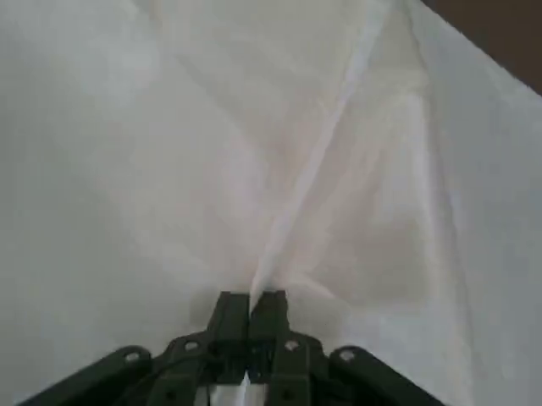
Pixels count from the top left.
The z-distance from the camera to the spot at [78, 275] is 6.9 inches.
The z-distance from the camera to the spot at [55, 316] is 6.7 inches.
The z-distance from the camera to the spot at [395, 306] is 6.7 inches.
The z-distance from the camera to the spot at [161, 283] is 6.9 inches.
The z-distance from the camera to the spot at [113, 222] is 7.1 inches.
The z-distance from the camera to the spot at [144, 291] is 6.9 inches.
